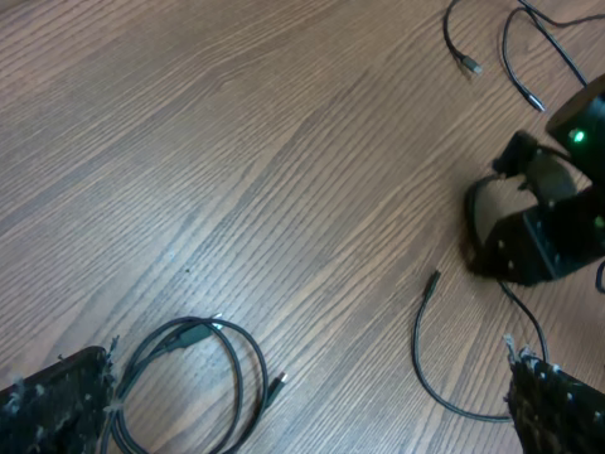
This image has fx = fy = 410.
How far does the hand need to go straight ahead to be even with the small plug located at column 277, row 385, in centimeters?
~18.3 cm

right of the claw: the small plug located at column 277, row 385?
No

